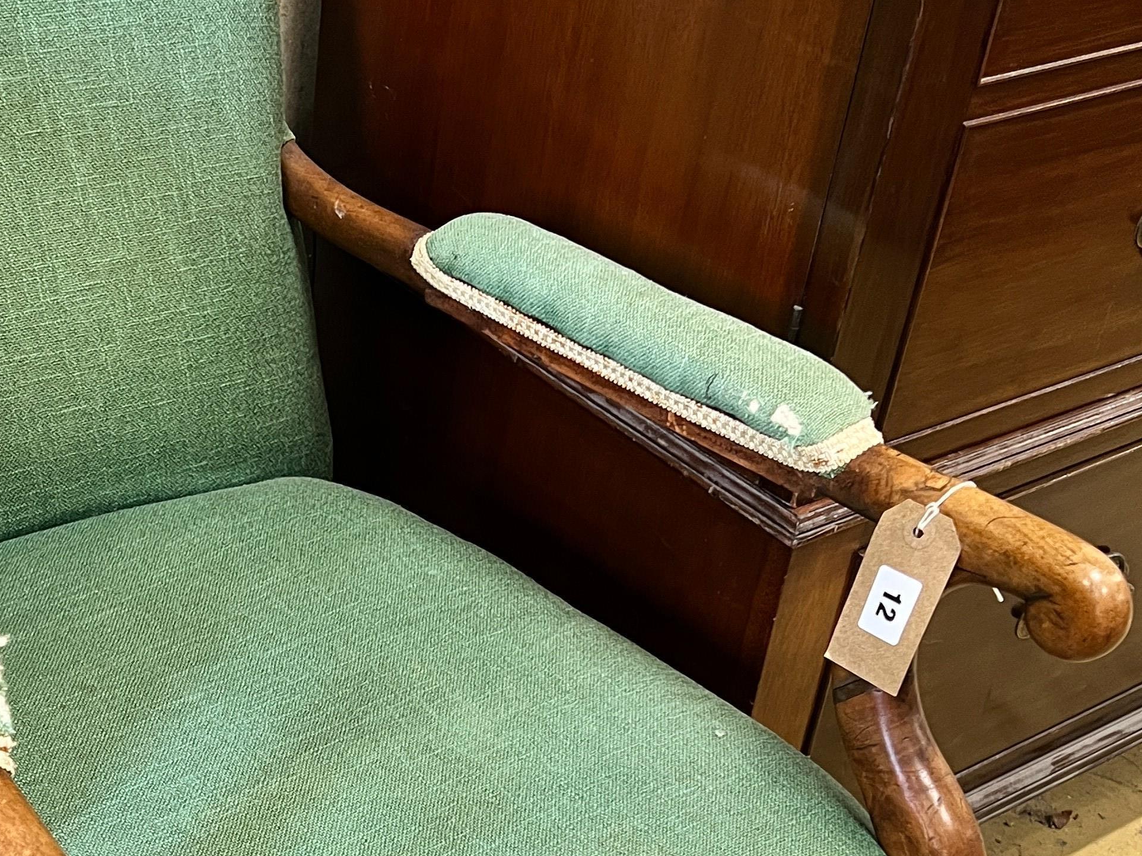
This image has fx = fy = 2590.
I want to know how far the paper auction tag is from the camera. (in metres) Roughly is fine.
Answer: 1.2
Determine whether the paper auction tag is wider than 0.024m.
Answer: yes
